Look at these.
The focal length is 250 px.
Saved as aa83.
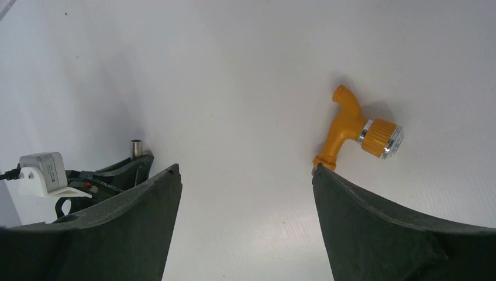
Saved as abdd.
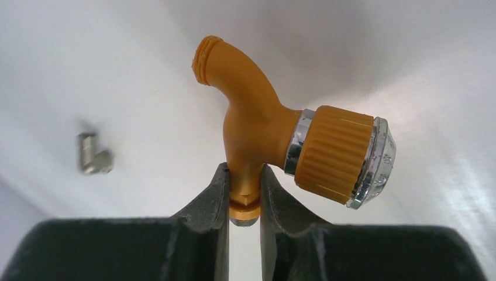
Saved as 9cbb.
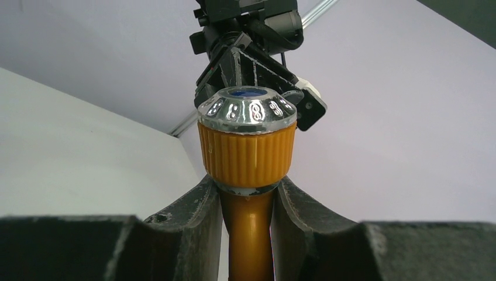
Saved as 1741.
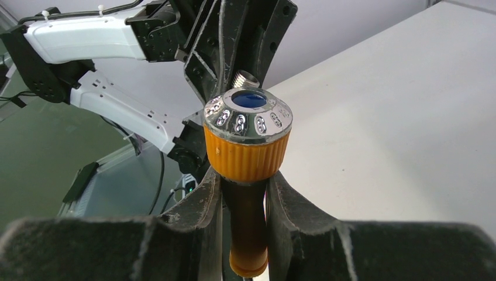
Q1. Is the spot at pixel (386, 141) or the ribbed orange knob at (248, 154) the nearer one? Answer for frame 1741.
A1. the ribbed orange knob at (248, 154)

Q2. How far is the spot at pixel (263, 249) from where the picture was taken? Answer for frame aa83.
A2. roughly 37.3 cm

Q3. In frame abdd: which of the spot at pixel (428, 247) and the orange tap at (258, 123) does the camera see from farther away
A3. the orange tap at (258, 123)

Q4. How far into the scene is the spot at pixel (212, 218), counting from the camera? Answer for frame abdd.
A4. roughly 7.4 cm

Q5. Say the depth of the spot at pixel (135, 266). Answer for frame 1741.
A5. roughly 3.4 cm

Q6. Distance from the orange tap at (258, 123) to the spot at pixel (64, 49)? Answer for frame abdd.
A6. roughly 20.1 cm

